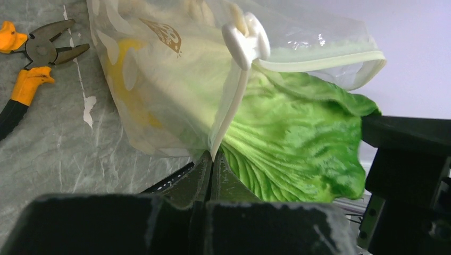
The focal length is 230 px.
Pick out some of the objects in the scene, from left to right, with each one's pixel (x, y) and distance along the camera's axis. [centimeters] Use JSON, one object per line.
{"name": "orange and black pliers", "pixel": [39, 48], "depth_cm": 18.3}
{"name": "green leafy vegetable", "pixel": [291, 136], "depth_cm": 14.1}

